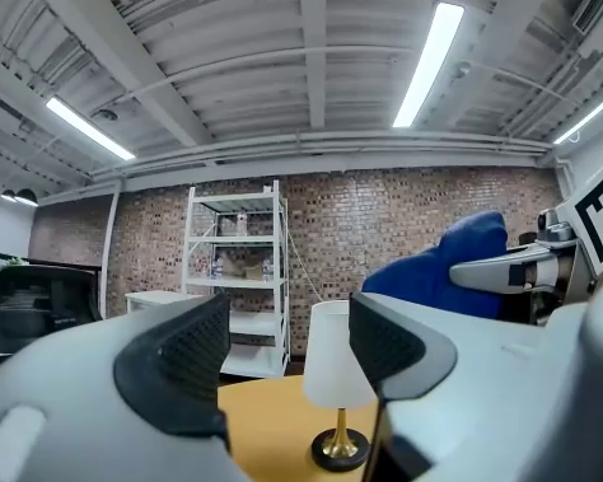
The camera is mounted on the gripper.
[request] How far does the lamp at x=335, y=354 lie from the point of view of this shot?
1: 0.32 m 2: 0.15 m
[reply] 1
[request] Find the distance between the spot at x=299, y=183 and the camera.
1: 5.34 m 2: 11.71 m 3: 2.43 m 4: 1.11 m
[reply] 3
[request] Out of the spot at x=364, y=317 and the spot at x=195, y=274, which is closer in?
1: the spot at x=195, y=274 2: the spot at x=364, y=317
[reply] 2
